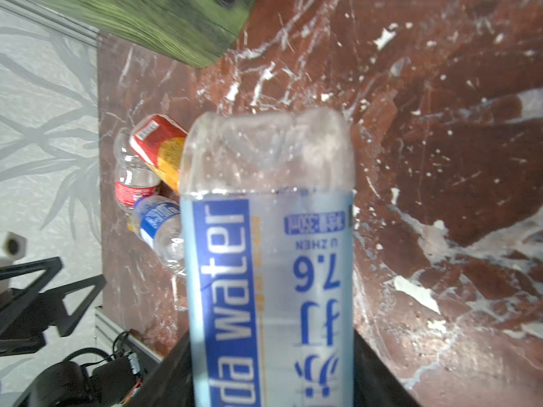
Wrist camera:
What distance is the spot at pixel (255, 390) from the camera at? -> Depth: 0.064m.
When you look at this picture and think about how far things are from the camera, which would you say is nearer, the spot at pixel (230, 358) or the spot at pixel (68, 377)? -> That would be the spot at pixel (230, 358).
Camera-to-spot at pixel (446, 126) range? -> Close to 0.135m.
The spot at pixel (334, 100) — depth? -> It's 0.180m away.
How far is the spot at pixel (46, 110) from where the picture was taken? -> 0.594m from the camera.
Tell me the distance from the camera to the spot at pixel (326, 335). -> The camera is 0.062m from the spot at pixel (326, 335).
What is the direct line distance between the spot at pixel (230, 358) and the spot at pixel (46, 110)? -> About 0.829m apart.
